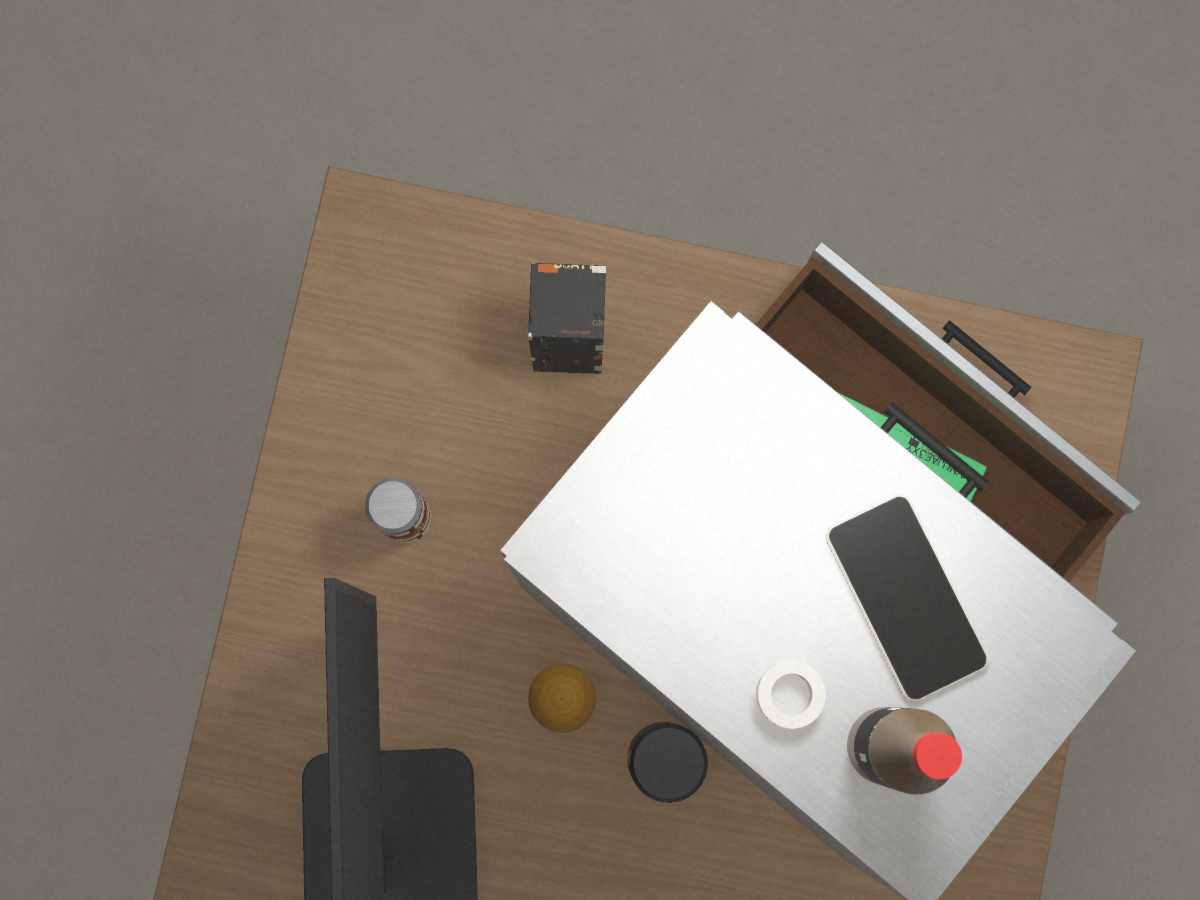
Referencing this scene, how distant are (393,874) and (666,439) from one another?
0.62m

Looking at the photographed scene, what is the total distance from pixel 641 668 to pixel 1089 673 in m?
0.35

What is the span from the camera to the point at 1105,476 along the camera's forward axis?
184.5 centimetres

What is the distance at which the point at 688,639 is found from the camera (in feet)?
5.00

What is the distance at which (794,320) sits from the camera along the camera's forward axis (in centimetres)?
198.6

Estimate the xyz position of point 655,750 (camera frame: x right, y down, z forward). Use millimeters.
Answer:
(52, 283, 1840)

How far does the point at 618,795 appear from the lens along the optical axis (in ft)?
6.38

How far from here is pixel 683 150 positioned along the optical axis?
117.25 inches

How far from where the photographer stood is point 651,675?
1.52 metres

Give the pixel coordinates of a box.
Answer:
[567, 317]

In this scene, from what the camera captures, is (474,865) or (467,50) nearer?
(474,865)

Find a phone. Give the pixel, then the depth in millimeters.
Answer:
(907, 598), 1521 millimeters

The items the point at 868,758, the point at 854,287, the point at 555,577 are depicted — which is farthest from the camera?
the point at 854,287

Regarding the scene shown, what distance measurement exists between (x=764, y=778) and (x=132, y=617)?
159.8 cm

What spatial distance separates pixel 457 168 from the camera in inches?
116.99

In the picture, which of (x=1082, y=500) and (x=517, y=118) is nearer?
(x=1082, y=500)

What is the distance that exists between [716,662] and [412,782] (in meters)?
0.52

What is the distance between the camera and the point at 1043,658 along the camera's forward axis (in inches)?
60.03

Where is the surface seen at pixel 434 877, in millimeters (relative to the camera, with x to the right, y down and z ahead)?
(-163, 421, 1923)
